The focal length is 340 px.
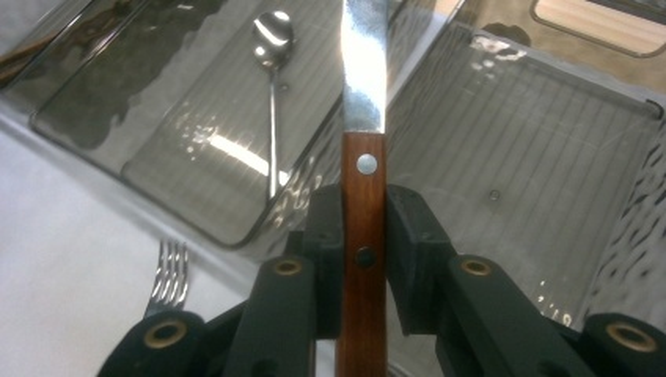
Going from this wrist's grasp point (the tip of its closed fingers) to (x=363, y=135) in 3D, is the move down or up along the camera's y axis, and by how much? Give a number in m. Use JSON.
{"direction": "up", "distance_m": 0.019}

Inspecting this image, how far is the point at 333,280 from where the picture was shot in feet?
0.230

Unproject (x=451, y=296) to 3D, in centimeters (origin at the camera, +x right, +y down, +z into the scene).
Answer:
(2.3, 2.0, 6.5)

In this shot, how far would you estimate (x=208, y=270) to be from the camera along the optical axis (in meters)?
0.232

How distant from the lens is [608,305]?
18.6 centimetres

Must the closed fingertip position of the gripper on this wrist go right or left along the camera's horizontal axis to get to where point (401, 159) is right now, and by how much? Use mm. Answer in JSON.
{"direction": "right", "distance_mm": 41}

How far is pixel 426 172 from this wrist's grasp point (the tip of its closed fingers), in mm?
144

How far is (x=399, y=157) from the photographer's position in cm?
24.8

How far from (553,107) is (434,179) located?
4.37 inches

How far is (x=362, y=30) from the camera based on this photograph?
87mm

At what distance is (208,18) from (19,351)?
0.271 metres

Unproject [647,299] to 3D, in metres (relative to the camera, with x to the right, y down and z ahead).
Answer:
(0.150, 0.053, 0.162)

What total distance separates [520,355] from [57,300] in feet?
0.950

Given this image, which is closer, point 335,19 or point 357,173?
point 357,173

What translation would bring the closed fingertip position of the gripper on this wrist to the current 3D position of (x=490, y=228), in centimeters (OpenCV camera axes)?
(9.6, 2.0, 11.3)

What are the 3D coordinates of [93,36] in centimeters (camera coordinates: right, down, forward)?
(-16.3, -10.3, 23.1)

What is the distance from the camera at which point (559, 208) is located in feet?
0.744

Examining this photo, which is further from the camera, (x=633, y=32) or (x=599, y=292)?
(x=633, y=32)

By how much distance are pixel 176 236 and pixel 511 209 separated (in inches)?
9.16

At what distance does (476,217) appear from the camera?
229 mm

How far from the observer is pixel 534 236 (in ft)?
0.726

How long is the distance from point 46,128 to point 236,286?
147 mm

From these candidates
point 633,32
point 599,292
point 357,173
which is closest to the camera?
point 357,173

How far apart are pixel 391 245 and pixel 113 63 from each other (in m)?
0.231

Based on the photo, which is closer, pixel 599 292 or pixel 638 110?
pixel 599 292

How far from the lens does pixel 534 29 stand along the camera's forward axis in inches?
10.26

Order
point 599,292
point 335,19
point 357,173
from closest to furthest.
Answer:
point 357,173
point 599,292
point 335,19
